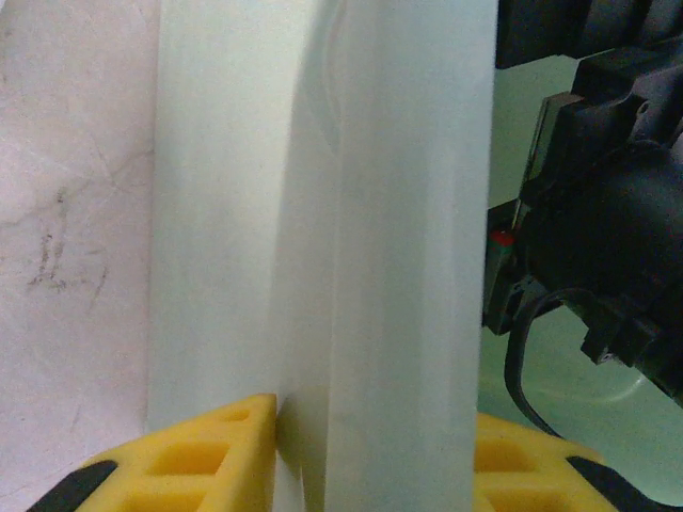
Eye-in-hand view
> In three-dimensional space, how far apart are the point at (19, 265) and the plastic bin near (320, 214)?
0.155 m
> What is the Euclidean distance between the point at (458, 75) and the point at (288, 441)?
0.075 m
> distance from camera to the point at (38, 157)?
0.173 m
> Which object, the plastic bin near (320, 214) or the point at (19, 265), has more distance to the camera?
the point at (19, 265)
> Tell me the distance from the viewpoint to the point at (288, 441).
0.088 m
